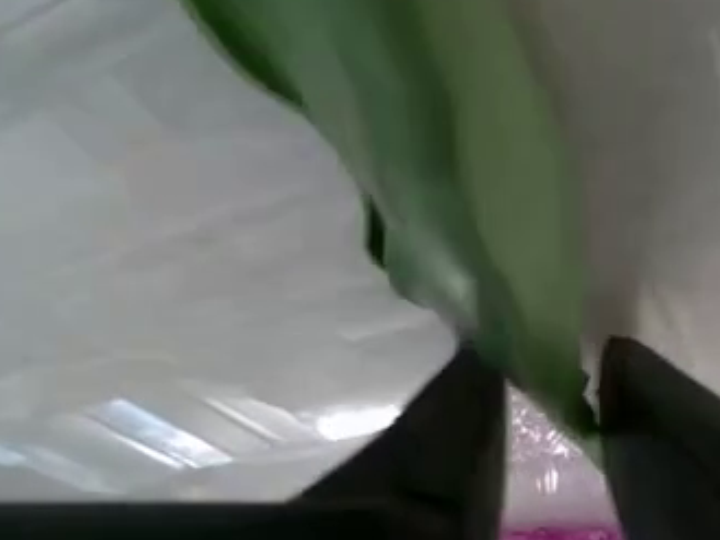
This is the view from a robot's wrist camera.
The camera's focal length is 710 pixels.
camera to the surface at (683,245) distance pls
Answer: ~82 millimeters
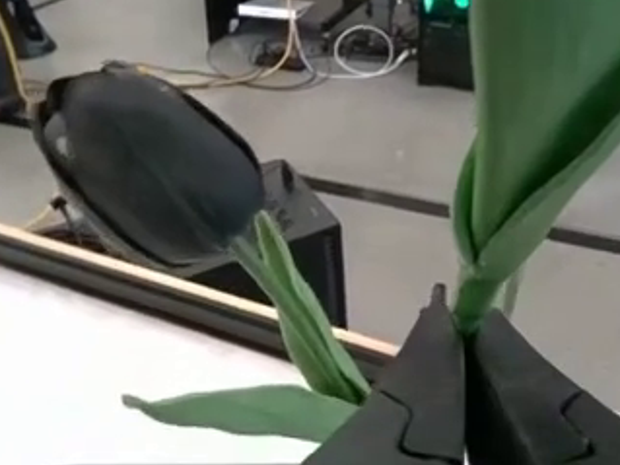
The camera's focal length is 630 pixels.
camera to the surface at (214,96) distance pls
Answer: ~2940 millimeters
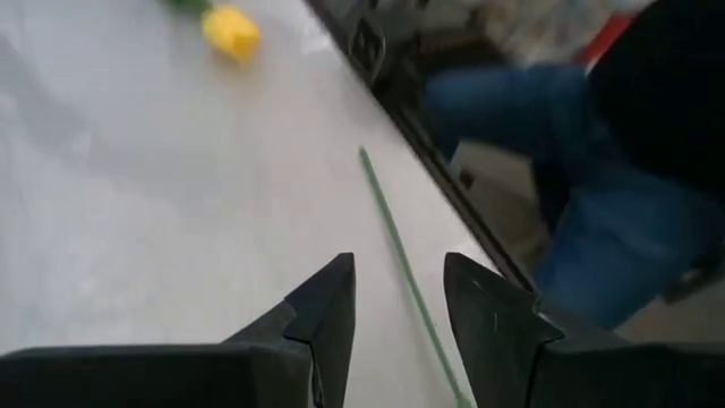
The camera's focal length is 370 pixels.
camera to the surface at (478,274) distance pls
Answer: ~89 millimeters
